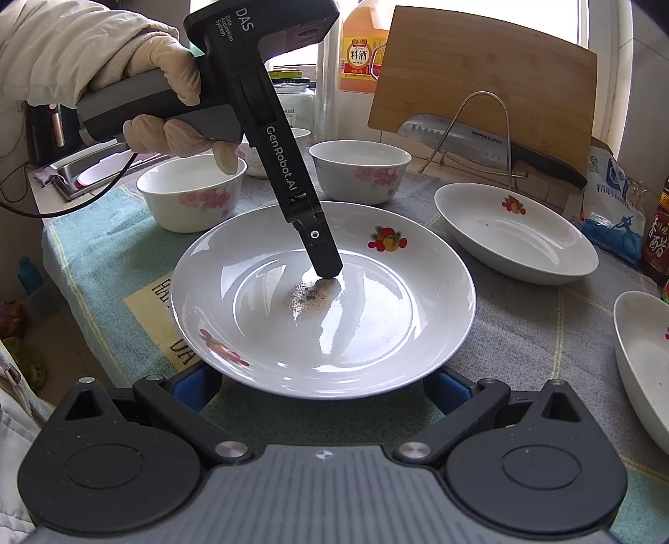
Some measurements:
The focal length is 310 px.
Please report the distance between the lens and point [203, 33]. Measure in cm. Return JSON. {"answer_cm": 11.6}
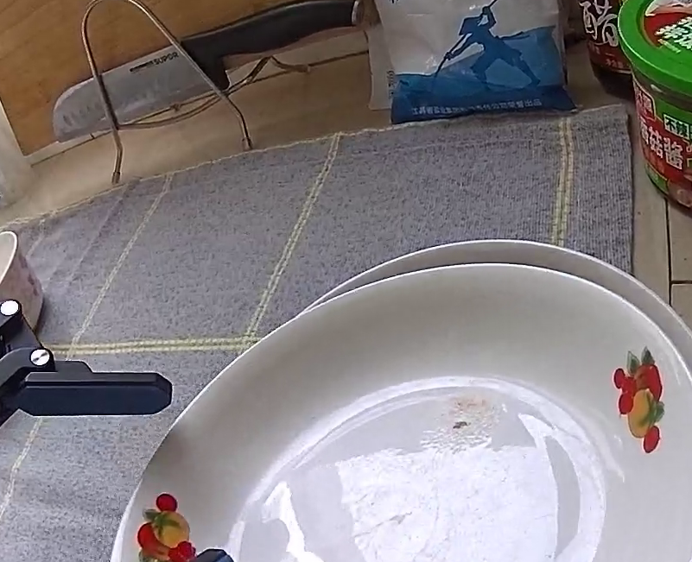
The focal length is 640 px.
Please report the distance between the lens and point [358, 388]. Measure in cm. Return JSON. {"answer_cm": 20.9}
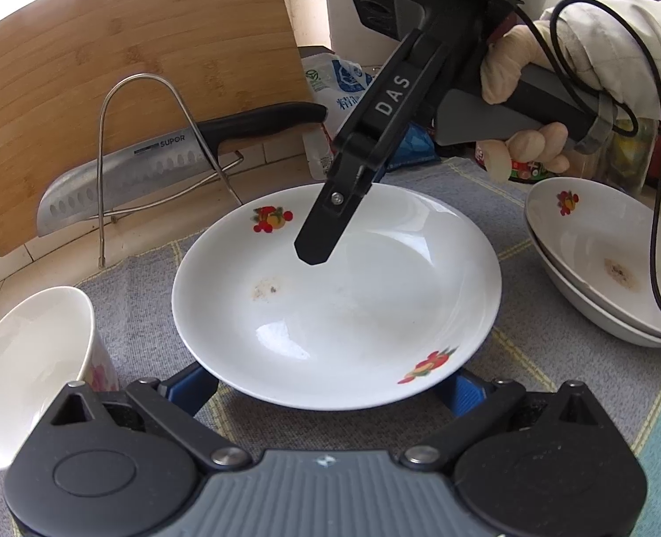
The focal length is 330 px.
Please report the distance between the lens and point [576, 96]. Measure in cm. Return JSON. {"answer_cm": 13.0}
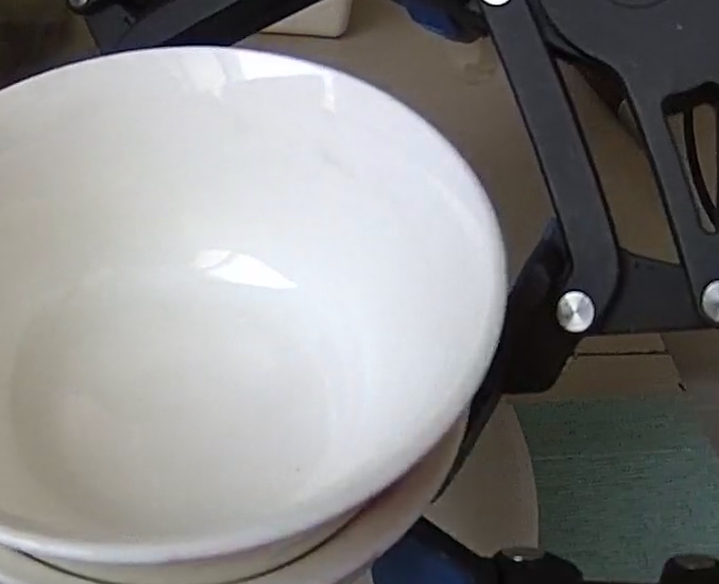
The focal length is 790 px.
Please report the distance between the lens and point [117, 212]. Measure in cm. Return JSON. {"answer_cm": 15.6}
